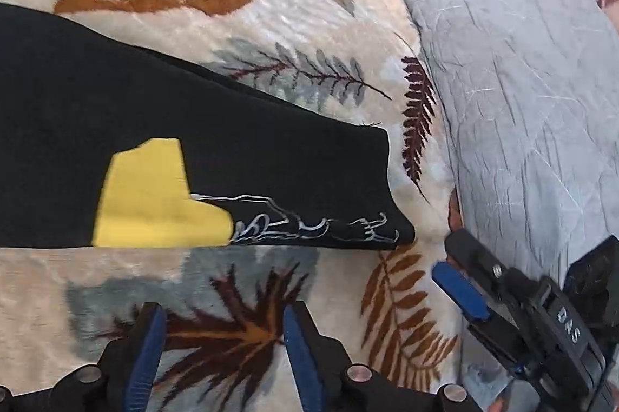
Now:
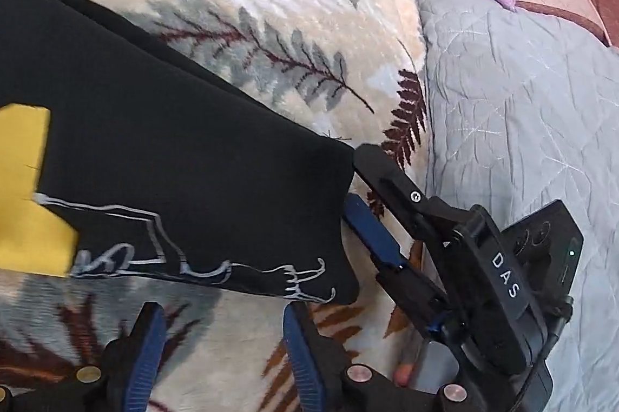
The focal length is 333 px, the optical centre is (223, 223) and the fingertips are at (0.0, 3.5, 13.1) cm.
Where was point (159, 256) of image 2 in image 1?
[285, 218]
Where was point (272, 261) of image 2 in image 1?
[352, 216]
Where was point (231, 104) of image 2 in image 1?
[293, 114]
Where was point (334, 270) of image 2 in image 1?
[393, 219]
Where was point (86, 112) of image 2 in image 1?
[204, 137]
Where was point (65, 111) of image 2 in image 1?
[190, 138]
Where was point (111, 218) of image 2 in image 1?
[243, 203]
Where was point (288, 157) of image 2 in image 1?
[342, 145]
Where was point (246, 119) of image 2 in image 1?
[306, 122]
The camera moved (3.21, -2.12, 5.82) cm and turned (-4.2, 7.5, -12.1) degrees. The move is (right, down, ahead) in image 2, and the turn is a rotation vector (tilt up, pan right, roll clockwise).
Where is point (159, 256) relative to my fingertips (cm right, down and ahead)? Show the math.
Same point in image 1: (285, 218)
Lens distortion: small
Without the rotation = (285, 218) rotated by (4.2, -7.5, 12.1) degrees = (243, 202)
Shift in x = 243 − 159 = 84 px
Pixels from centre = 243 − 223 = 20 px
Depth = (focal length × move right − pixels from centre × move ahead) ÷ shift = (333 × 3.21 − 20 × 5.82) ÷ 84 = (1068.93 − 116.4) ÷ 84 = 952.53 ÷ 84 = 11.3 cm
Right of the camera = (x − centre x) × depth ÷ focal length = (159 − 223) × 11.3 ÷ 333 = -2.2 cm
Down from the camera = (y − centre y) × depth ÷ focal length = (256 − 223) × 11.3 ÷ 333 = 1.1 cm
Offset = (right, down, depth) − fingertips = (-2.2, 1.1, 11.3) − (0.0, 3.5, 13.1) = (-2.2, -2.4, -1.8) cm
If I closed now, would that point be between the fingertips? no
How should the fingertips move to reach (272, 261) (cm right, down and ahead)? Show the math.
Same point in image 1: (352, 216)
Lens distortion: small
Without the rotation = (352, 216) rotated by (4.2, -7.5, 12.1) degrees = (306, 214)
Shift in y = 214 − 261 = -47 px
Pixels from centre = 214 − 223 = -9 px
Depth = (focal length × move down − pixels from centre × move ahead) ÷ shift = (333 × (-2.12) − (-9) × 5.82) ÷ (-47) = (-705.96 − (-52.38)) ÷ (-47) = -653.58 ÷ (-47) = 13.9 cm
Right of the camera = (x − centre x) × depth ÷ focal length = (272 − 223) × 13.9 ÷ 333 = 2.0 cm
Down from the camera = (y − centre y) × depth ÷ focal length = (261 − 223) × 13.9 ÷ 333 = 1.6 cm
Offset = (right, down, depth) − fingertips = (2.0, 1.6, 13.9) − (0.0, 3.5, 13.1) = (2.0, -1.9, 0.8) cm
If I closed now, would that point be between the fingertips? maybe
